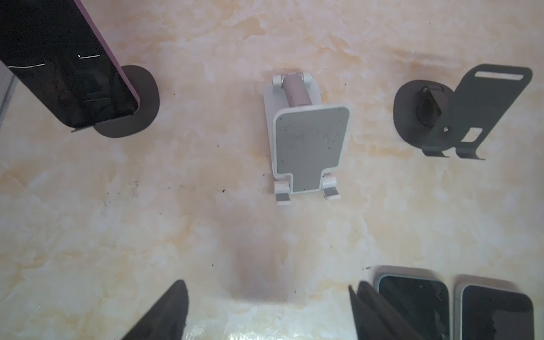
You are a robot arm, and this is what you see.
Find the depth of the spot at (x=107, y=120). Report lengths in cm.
21 cm
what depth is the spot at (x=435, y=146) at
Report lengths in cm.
23 cm
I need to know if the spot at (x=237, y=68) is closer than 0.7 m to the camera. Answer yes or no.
Yes
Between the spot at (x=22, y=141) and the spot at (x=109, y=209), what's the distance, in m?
0.13 m
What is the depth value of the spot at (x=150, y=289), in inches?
9 in
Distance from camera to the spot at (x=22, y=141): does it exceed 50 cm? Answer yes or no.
No
